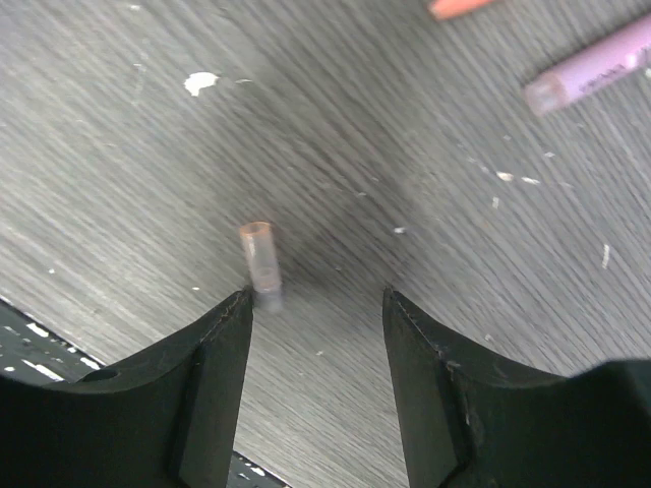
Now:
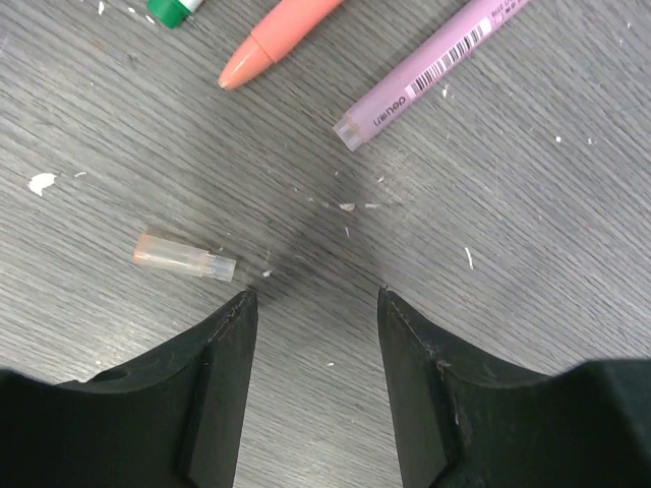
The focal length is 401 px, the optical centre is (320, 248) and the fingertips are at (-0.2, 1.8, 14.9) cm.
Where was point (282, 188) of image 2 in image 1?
[446, 142]
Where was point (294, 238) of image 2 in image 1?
[440, 198]
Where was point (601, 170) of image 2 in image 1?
out of view
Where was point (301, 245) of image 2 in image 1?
[445, 207]
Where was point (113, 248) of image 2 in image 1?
[251, 169]
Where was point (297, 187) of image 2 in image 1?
[462, 144]
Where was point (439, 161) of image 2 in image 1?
[615, 147]
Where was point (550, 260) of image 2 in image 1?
out of view
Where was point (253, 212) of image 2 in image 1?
[408, 162]
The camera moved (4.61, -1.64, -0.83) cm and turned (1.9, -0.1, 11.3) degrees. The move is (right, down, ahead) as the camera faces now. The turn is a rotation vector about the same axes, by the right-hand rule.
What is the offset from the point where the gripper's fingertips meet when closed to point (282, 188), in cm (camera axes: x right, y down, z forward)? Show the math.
Same point in image 1: (446, 142)
Lens distortion: small
With the camera's turn undone = (446, 142) rotated by (-1.9, 0.1, -11.3) degrees = (424, 134)
Shift in x = 424 - 282 = 142 px
Pixels from centre = 424 - 320 = 104 px
Depth = (focal length · move right - pixels from centre · move ahead) / shift = (401 · 4.61 - 104 · (-0.83)) / 142 = (1848.61 - (-86.32)) / 142 = 1934.93 / 142 = 13.6 cm
Right of the camera = (x - centre x) · depth / focal length = (282 - 320) · 13.6 / 401 = -1.3 cm
Down from the camera = (y - centre y) · depth / focal length = (188 - 248) · 13.6 / 401 = -2.0 cm
Offset = (right, down, depth) - fingertips = (-1.3, -2.0, 13.6) - (-0.2, 1.8, 14.9) = (-1.1, -3.8, -1.3) cm
Between the fingers? no
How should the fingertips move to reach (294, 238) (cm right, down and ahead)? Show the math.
Same point in image 1: (440, 198)
Lens distortion: small
With the camera's turn undone = (440, 198) rotated by (-1.9, 0.1, -11.3) degrees = (429, 189)
Shift in x = 429 - 294 = 135 px
Pixels from centre = 429 - 320 = 109 px
Depth = (focal length · move right - pixels from centre · move ahead) / shift = (401 · 4.61 - 109 · (-0.83)) / 135 = (1848.61 - (-90.47)) / 135 = 1939.08 / 135 = 14.4 cm
Right of the camera = (x - centre x) · depth / focal length = (294 - 320) · 14.4 / 401 = -0.9 cm
Down from the camera = (y - centre y) · depth / focal length = (238 - 248) · 14.4 / 401 = -0.4 cm
Offset = (right, down, depth) - fingertips = (-0.9, -0.4, 14.4) - (-0.2, 1.8, 14.9) = (-0.7, -2.2, -0.5) cm
Between the fingers? maybe
